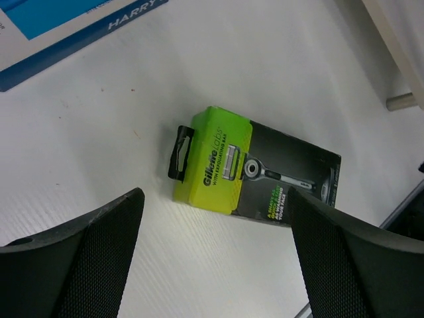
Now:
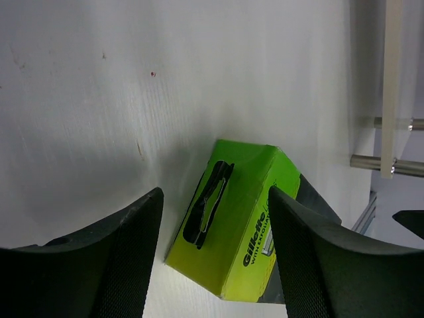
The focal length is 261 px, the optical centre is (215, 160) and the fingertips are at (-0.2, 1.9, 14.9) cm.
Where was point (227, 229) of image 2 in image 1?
[192, 165]
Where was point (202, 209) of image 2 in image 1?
[175, 158]
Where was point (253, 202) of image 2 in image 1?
[201, 143]
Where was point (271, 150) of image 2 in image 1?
[209, 109]
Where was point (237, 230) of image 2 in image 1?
[196, 163]
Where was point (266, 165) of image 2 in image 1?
[207, 119]
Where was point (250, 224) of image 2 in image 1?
[202, 158]
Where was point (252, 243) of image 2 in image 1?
[208, 170]
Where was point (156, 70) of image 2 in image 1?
[135, 87]
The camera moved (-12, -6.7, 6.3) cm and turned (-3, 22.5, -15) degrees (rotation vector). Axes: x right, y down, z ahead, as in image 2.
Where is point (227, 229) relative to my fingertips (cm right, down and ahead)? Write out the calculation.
Same point in image 1: (192, 165)
Lens distortion: small
With the camera's turn undone = (192, 165) rotated by (3, -22.5, 15) degrees = (81, 130)
Parallax in x = 81 − 227 = -146 px
Pixels from centre = 81 − 215 = -134 px
Depth = (focal length × move right − pixels from centre × move ahead) / parallax = (261 × (-12) − (-134) × 6.3) / (-146) = (-3132 − (-844.2)) / (-146) = -2287.8 / (-146) = 15.7 cm
Right of the camera = (x − centre x) × depth / focal length = (227 − 215) × 15.7 / 261 = 0.7 cm
Down from the camera = (y − centre y) × depth / focal length = (229 − 160) × 15.7 / 261 = 4.2 cm
Offset = (right, down, depth) − fingertips = (0.7, 4.2, 15.7) − (-0.2, 1.9, 14.9) = (0.9, 2.3, 0.8) cm
Between the fingers? no
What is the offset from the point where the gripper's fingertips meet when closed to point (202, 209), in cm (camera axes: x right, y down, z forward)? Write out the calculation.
Same point in image 1: (175, 158)
Lens distortion: small
With the camera's turn undone = (175, 158) rotated by (3, -22.5, 15) degrees = (62, 116)
Parallax in x = 62 − 202 = -140 px
Pixels from centre = 62 − 215 = -153 px
Depth = (focal length × move right − pixels from centre × move ahead) / parallax = (261 × (-12) − (-153) × 6.3) / (-140) = (-3132 − (-963.9)) / (-140) = -2168.1 / (-140) = 15.5 cm
Right of the camera = (x − centre x) × depth / focal length = (202 − 215) × 15.5 / 261 = -0.8 cm
Down from the camera = (y − centre y) × depth / focal length = (209 − 160) × 15.5 / 261 = 2.9 cm
Offset = (right, down, depth) − fingertips = (-0.8, 2.9, 15.5) − (-0.2, 1.9, 14.9) = (-0.6, 1.0, 0.6) cm
Between the fingers? maybe
